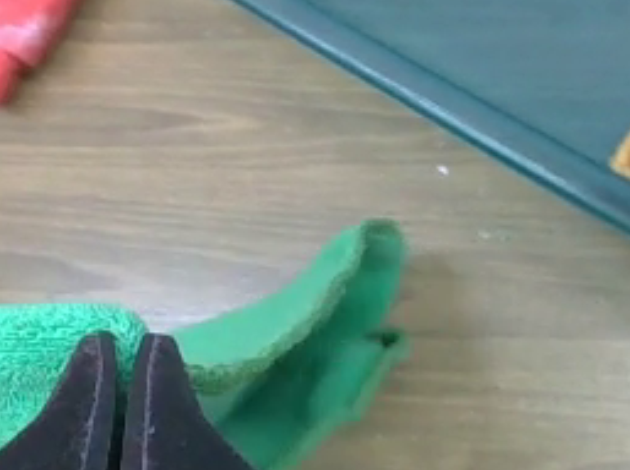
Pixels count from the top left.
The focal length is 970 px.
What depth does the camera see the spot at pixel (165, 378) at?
4.8 inches
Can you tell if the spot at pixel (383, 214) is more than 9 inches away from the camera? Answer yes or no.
yes
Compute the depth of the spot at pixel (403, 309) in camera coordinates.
15.7 inches
